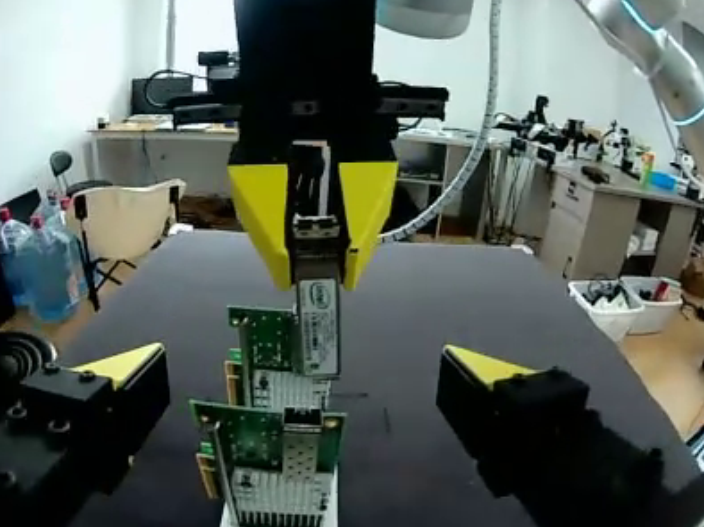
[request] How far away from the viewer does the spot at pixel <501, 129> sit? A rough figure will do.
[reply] 2.3 meters
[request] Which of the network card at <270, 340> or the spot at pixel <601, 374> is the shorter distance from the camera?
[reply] the network card at <270, 340>
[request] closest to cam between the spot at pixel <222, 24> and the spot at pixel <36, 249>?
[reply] the spot at pixel <36, 249>
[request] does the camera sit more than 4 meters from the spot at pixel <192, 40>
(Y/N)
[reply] N
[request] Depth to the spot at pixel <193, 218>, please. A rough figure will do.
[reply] 2.8 meters
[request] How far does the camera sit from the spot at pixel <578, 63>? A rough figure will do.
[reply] 2.4 meters
